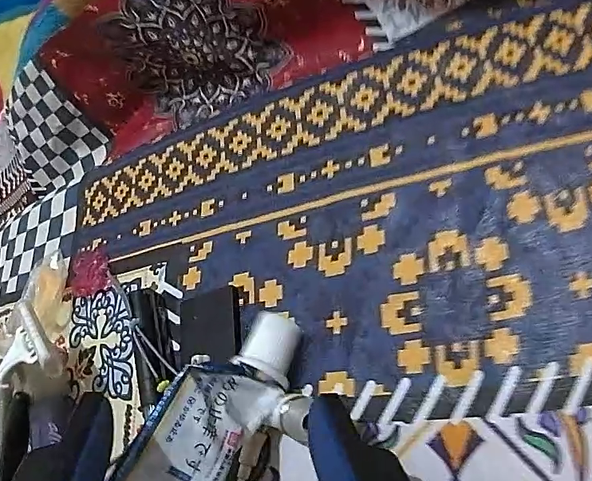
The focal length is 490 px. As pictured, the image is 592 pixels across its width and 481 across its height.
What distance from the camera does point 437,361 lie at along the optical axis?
0.12m

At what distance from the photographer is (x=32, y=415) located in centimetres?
16.6

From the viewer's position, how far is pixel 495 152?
0.13 metres

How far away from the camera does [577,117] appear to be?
4.79 inches

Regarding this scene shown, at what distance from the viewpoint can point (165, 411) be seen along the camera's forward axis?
0.386 ft

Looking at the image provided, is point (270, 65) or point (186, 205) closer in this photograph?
point (186, 205)

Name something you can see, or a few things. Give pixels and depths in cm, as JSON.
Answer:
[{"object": "toothpaste tube", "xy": [188, 453], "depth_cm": 11.5}]

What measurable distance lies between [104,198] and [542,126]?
0.644 ft

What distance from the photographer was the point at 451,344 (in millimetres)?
122

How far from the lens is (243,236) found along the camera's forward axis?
6.80 inches

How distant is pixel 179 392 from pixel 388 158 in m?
0.09

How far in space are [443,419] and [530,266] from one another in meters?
0.04

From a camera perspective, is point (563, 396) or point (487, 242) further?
point (487, 242)

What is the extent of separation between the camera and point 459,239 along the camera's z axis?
13.1 cm

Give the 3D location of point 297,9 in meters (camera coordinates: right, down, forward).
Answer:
(0.005, -0.120, 0.237)

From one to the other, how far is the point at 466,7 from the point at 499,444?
0.588 feet

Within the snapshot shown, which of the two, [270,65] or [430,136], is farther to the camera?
[270,65]

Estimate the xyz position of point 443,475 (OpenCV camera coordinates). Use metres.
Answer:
(0.039, 0.057, 0.110)
